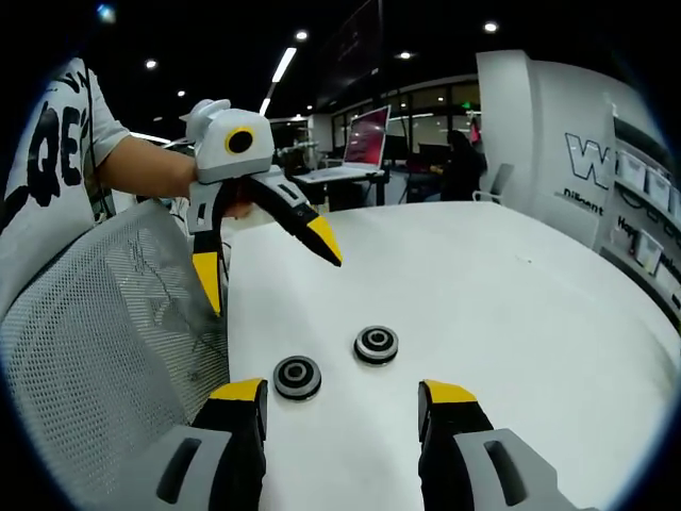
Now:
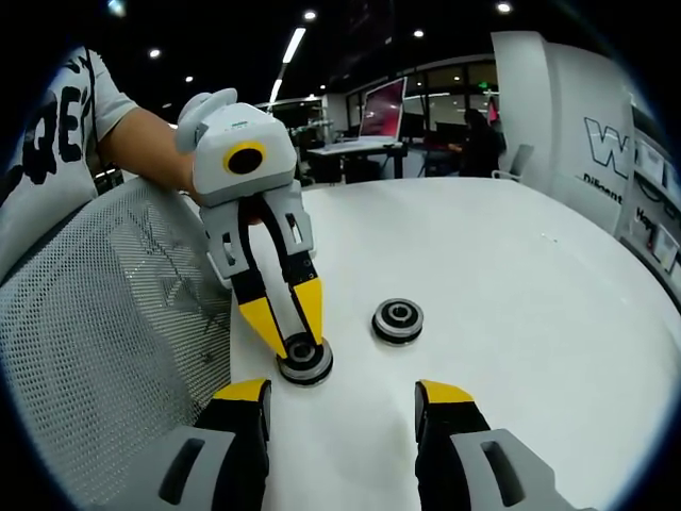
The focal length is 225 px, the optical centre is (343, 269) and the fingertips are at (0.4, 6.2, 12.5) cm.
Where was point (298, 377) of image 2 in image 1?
[291, 393]
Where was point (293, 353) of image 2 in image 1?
[287, 373]
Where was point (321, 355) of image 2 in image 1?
[311, 375]
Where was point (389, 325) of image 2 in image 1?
[369, 349]
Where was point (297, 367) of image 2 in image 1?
[290, 385]
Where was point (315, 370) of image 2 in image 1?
[306, 388]
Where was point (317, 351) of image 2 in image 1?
[308, 372]
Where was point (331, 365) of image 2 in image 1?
[319, 384]
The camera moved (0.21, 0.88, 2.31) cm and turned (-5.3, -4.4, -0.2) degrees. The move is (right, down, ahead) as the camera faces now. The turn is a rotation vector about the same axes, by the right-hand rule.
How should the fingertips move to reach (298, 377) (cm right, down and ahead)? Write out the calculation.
In image 1: (291, 393)
Lens distortion: too large to triangulate
Depth ≈ 14.2 cm
Right of the camera ≈ -3.1 cm
Down from the camera ≈ 7.5 cm
From the fingertips = (right, down, depth) - fingertips = (-3.1, 7.5, 14.2) - (0.4, 6.2, 12.5) = (-3.5, 1.3, 1.7) cm
Between the fingers? no
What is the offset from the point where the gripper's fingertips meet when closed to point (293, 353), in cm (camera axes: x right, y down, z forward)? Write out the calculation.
In image 1: (287, 373)
Lens distortion: too large to triangulate
Depth ≈ 15.4 cm
Right of the camera ≈ -3.7 cm
Down from the camera ≈ 6.2 cm
From the fingertips = (right, down, depth) - fingertips = (-3.7, 6.2, 15.4) - (0.4, 6.2, 12.5) = (-4.1, 0.0, 2.9) cm
Between the fingers? no
